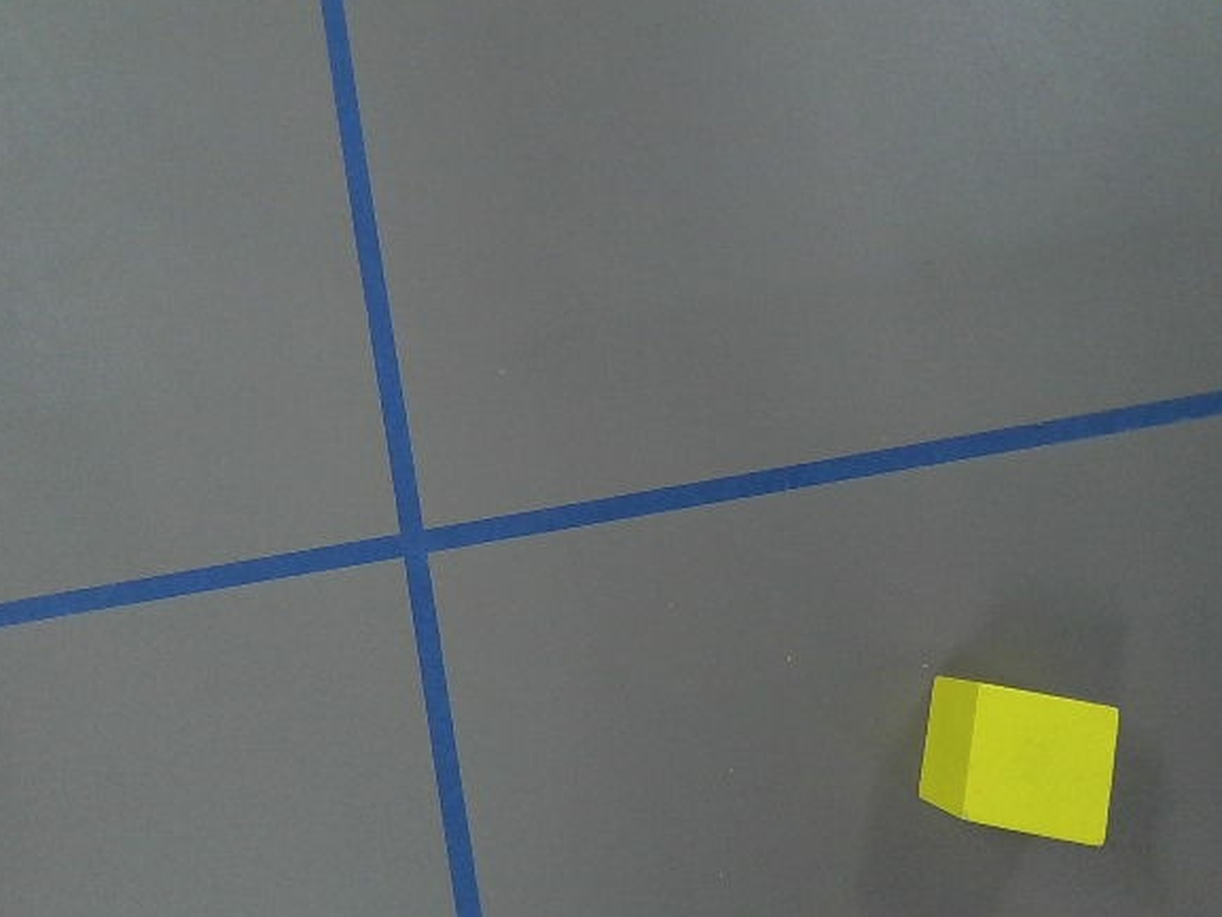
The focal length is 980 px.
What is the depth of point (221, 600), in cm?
41.8
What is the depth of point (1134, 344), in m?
0.419
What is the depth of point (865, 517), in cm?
41.4
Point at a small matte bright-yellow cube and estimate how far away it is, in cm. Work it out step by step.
Position in the image: (1017, 757)
Opposite edges: (1007, 827), (1031, 694)
Apparent size = √((1031 − 1007)² + (827 − 694)²) = 135 px
Real size ≈ 4.8 cm
Distance = focal length × real size ÷ apparent size = 980 × 4.8 ÷ 135 = 34.8 cm
